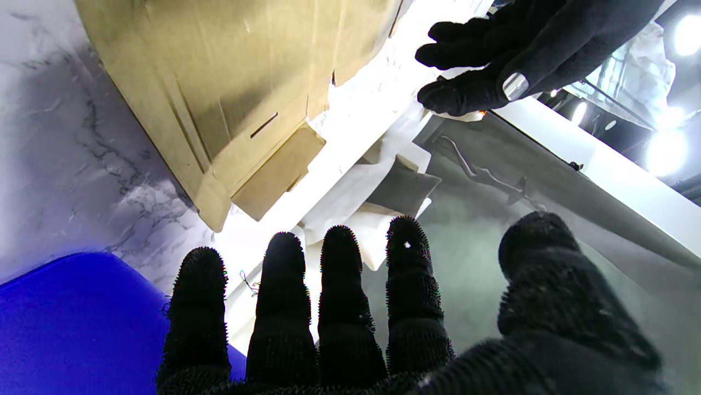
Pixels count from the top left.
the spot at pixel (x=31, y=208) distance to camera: 11.4 centimetres
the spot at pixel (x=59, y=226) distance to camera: 12.9 centimetres
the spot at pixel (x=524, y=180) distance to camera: 105.0 centimetres
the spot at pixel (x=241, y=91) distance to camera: 17.2 centimetres
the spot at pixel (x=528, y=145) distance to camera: 112.1 centimetres
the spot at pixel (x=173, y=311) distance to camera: 10.0 centimetres
